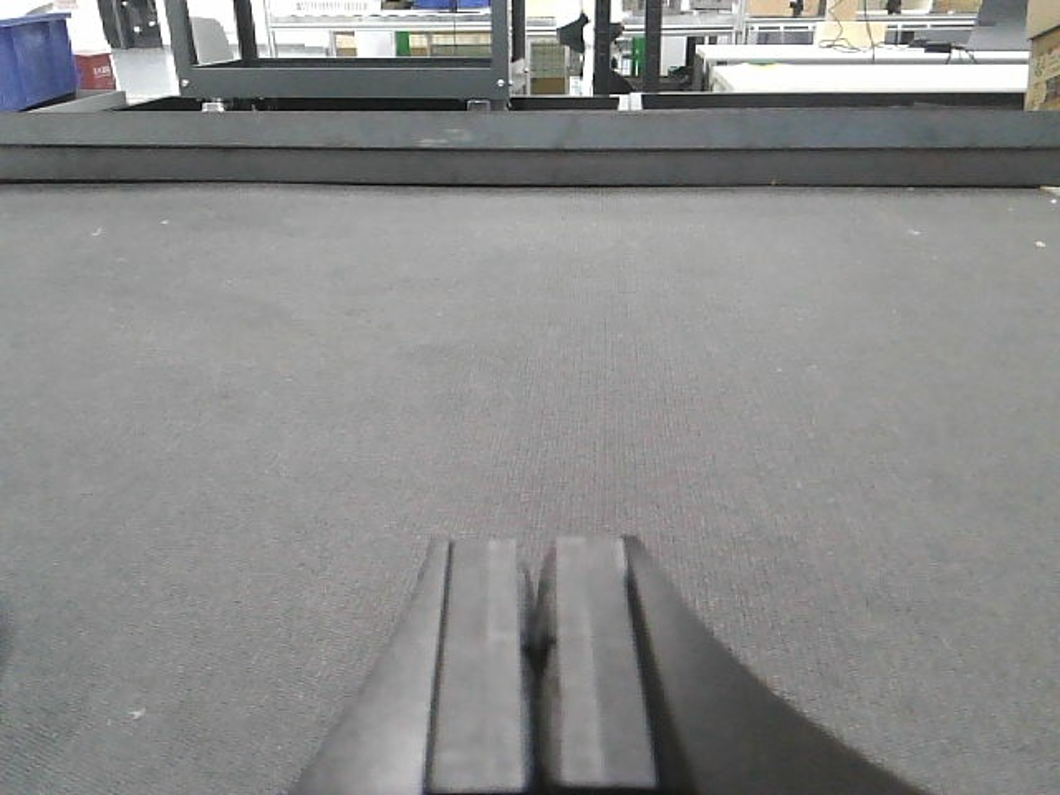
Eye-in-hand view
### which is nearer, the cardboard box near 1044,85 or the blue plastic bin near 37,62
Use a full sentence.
Weighing the cardboard box near 1044,85 against the blue plastic bin near 37,62 for camera distance, the nearer is the cardboard box.

